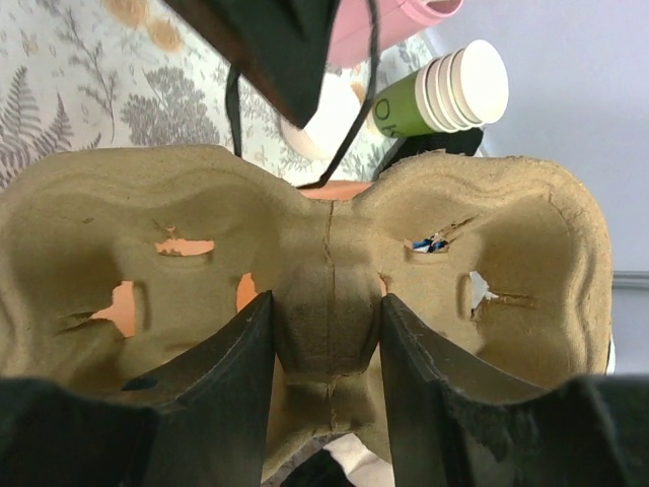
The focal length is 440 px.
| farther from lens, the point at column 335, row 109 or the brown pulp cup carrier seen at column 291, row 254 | point at column 335, row 109 |
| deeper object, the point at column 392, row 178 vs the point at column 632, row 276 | point at column 632, row 276 |
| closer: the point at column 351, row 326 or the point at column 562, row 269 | point at column 351, row 326 |
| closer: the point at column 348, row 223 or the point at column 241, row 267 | point at column 348, row 223 |
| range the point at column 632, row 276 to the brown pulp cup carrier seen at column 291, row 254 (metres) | 0.871 |
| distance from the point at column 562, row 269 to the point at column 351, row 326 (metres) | 0.086 |
